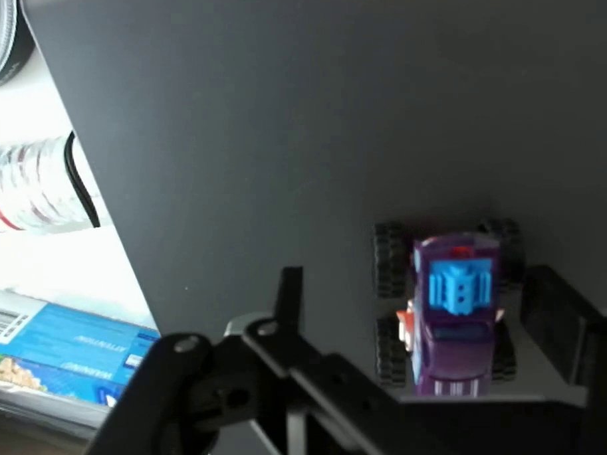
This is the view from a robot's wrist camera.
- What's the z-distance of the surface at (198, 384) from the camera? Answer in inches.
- 4.2 inches.
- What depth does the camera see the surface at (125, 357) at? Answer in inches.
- 16.7 inches.
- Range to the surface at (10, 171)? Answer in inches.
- 14.2 inches.
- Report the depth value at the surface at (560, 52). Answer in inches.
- 6.4 inches.
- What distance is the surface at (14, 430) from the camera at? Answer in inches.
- 17.6 inches.
